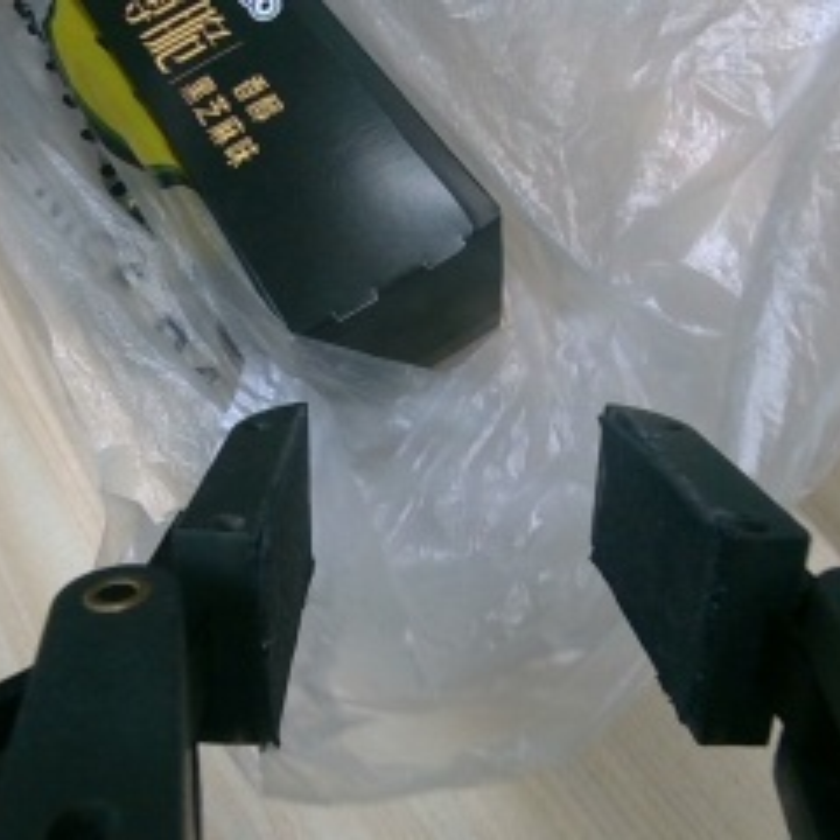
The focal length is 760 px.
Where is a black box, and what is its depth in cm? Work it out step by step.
Pixel: (306, 159)
Endpoints: (218, 219), (373, 62)
Size in pixels = sqrt((373 - 218)**2 + (219 - 62)**2) = 221 px
Real size ~ 5.4 cm
Depth = focal length * real size / size in pixels = 760 * 5.4 / 221 = 18.6 cm
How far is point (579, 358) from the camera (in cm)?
19.4
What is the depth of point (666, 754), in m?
0.17
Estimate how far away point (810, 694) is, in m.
0.07
